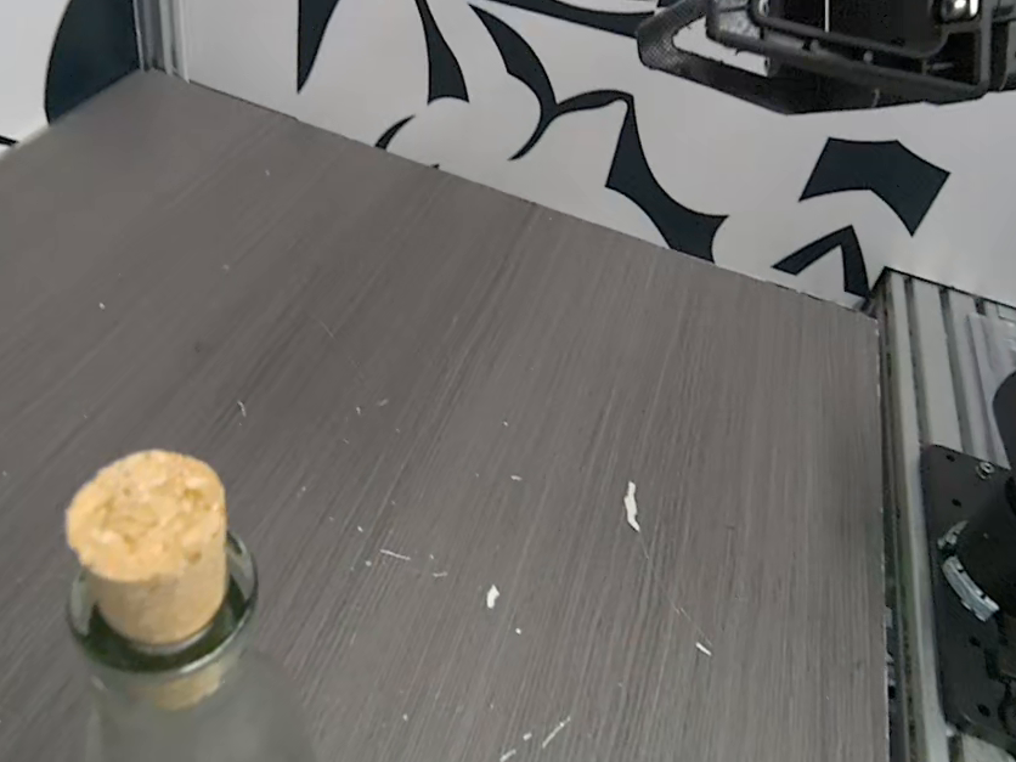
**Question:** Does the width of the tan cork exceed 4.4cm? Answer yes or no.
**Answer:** no

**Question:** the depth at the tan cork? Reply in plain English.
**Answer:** Roughly 13.7cm from the viewpoint.

